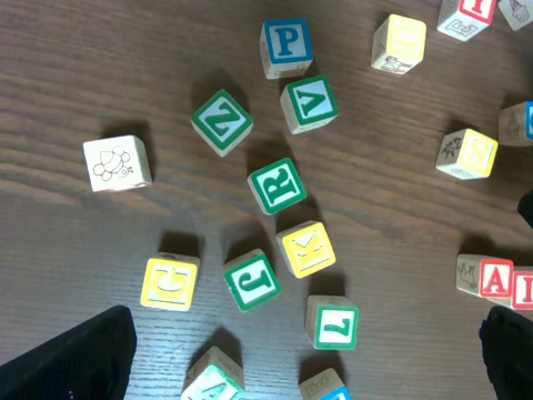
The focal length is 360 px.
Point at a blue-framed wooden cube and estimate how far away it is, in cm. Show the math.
Position in the image: (284, 42)
Edge pixels: (261, 51), (311, 45)
Apparent size = sqrt((311 - 261)**2 + (51 - 45)**2) = 50 px
Actual size ~ 3.4 cm
Depth = focal length * actual size / apparent size = 360 * 3.4 / 50 = 24.5 cm
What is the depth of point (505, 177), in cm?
31.4
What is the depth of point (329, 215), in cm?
27.9
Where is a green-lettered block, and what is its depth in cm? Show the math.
Position in the image: (274, 181)
Edge pixels: (255, 197), (298, 176)
Apparent size = sqrt((298 - 255)**2 + (197 - 176)**2) = 48 px
Actual size ~ 3.2 cm
Depth = focal length * actual size / apparent size = 360 * 3.2 / 48 = 24.0 cm
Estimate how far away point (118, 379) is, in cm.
9.0
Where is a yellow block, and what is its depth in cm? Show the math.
Position in the image: (171, 271)
Edge pixels: (165, 308), (173, 254)
Apparent size = sqrt((173 - 165)**2 + (308 - 254)**2) = 55 px
Actual size ~ 3.3 cm
Depth = focal length * actual size / apparent size = 360 * 3.3 / 55 = 21.6 cm
